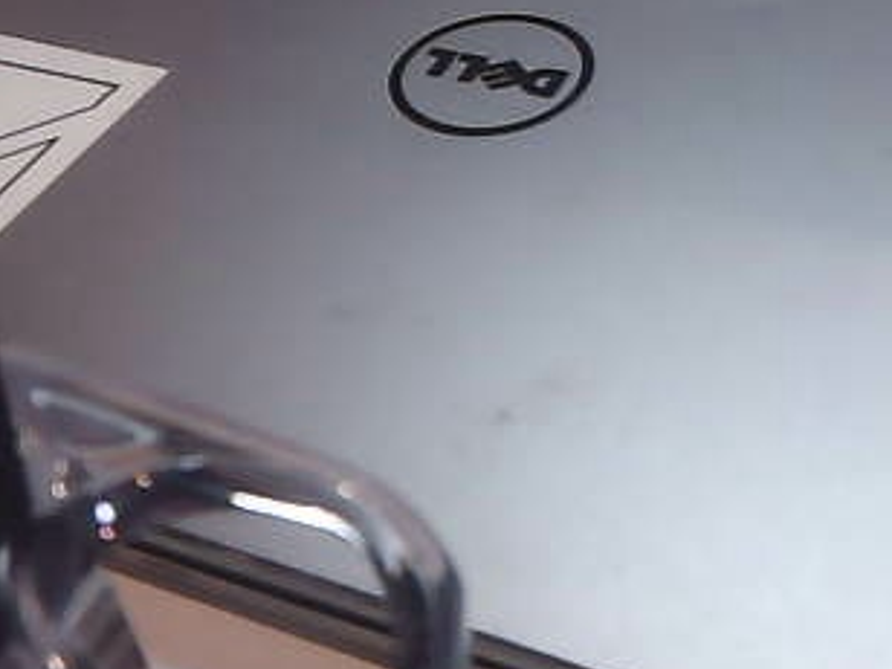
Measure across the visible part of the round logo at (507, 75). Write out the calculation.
Physical span ≈ 3.9 cm
Edges: (392, 75), (592, 75)
Span in pixels = 592 − 392 = 200 px
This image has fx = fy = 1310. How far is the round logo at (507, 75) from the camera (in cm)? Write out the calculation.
Distance = focal length × physical span / span in pixels = 1310 × 3.9 / 200 = 25.5 cm
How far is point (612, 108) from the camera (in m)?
0.24
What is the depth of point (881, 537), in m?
0.17
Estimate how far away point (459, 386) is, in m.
0.20
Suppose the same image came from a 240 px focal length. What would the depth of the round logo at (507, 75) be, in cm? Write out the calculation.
Distance = focal length × physical span / span in pixels = 240 × 3.9 / 200 = 4.7 cm
